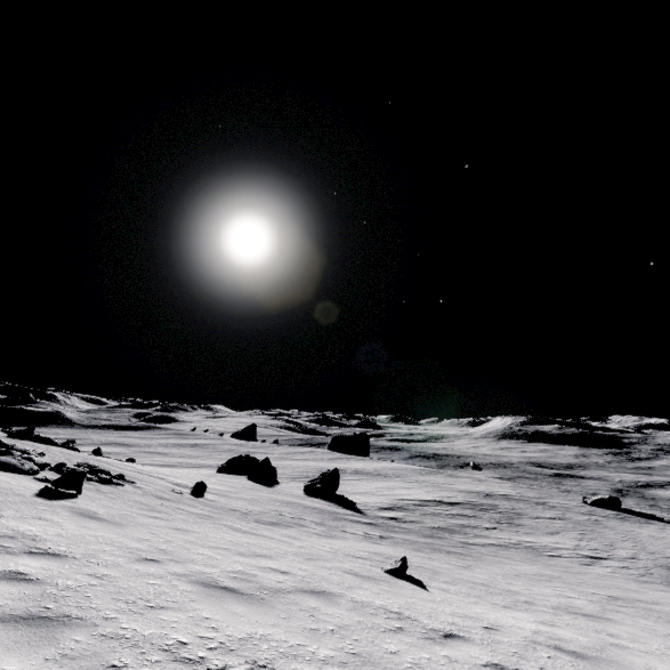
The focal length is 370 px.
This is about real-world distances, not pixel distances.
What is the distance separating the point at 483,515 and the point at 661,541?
1034 centimetres

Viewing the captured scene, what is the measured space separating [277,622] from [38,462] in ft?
36.3

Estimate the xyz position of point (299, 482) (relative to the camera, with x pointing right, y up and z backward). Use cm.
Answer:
(-351, -1526, -3726)

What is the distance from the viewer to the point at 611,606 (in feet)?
34.0

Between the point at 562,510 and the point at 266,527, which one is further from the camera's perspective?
the point at 562,510

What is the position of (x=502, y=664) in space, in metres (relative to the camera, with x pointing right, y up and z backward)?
(2.25, -4.44, -4.81)

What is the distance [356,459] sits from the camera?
247 feet

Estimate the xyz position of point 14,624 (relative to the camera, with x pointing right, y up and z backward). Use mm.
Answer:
(-2653, -2430, -3118)

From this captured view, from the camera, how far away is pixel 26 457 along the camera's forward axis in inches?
446

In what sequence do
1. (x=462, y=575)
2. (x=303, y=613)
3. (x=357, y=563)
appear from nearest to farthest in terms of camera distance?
(x=303, y=613) < (x=357, y=563) < (x=462, y=575)

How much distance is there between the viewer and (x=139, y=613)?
3.91 metres

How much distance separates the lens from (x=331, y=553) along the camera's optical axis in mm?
10609

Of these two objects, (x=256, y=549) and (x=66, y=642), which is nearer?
(x=66, y=642)

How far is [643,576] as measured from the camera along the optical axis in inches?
582

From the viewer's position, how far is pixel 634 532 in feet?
79.1

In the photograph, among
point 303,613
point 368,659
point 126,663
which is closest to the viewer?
point 126,663

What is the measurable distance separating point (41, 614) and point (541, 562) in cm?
1822

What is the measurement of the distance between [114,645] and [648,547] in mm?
27757

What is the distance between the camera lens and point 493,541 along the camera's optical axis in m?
18.6

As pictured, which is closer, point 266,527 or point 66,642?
point 66,642

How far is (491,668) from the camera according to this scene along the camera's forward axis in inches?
181

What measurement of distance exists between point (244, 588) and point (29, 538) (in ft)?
10.6

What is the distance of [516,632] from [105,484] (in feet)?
41.2
